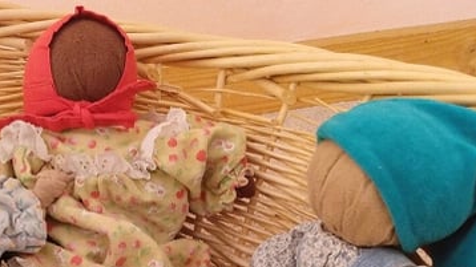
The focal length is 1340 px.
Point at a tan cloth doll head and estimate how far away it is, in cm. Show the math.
Pixel: (347, 199)
Edge pixels: (314, 152), (380, 245)
Size in pixels = sqrt((380 - 314)**2 + (245 - 152)**2) = 114 px
Actual size ~ 9.1 cm
Depth = focal length * actual size / size in pixels = 1340 * 9.1 / 114 = 107.0 cm
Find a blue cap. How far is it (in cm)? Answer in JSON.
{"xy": [431, 176], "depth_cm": 102.9}
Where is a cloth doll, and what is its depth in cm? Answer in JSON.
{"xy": [116, 179], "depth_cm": 122.9}
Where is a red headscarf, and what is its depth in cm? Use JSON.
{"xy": [69, 109], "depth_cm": 123.2}
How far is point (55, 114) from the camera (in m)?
1.238
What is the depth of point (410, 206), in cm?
103.9
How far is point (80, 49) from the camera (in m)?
1.211
